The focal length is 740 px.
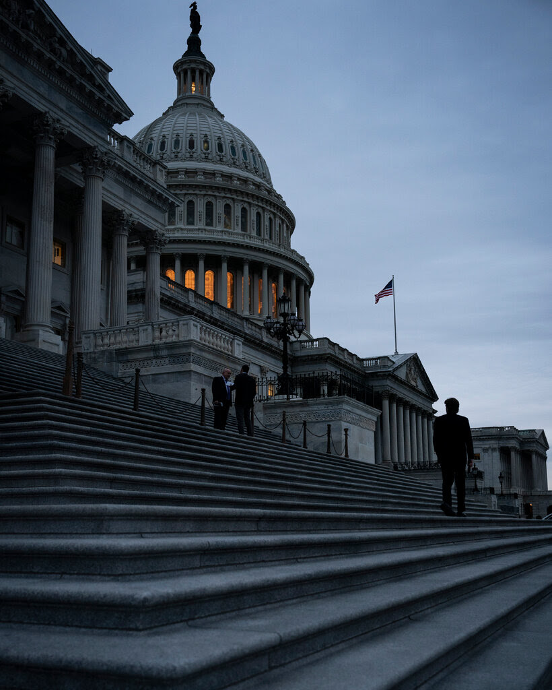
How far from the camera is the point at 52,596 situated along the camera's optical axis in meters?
4.19

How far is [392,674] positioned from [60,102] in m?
27.8

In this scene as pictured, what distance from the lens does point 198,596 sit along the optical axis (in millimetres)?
4328

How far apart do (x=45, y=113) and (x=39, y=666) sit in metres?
26.6

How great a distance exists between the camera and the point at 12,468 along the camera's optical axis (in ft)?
24.8

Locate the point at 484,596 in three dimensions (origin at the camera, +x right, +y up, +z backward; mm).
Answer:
(2122, -2561, -7562)

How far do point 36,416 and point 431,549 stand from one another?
5.53m

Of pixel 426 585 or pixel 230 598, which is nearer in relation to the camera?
pixel 230 598

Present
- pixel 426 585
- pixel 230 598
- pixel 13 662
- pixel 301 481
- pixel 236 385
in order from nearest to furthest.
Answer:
pixel 13 662 → pixel 230 598 → pixel 426 585 → pixel 301 481 → pixel 236 385

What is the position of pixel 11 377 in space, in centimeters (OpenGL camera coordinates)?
(-538, -65, -1513)

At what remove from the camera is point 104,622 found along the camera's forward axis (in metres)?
4.04

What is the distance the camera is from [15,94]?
25.9 metres

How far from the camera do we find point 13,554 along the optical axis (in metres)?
5.02

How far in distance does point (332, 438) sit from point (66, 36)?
17759 mm

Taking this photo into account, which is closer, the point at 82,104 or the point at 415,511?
the point at 415,511

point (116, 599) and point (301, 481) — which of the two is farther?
point (301, 481)

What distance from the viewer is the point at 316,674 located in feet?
13.4

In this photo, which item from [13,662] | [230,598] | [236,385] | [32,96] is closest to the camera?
[13,662]

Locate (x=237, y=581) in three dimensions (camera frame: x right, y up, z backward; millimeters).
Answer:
(-245, -1500, -4707)

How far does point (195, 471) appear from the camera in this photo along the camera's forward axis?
30.4 ft

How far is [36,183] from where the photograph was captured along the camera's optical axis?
88.3ft

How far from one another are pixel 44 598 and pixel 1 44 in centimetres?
2525

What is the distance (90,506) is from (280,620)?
1.75 m
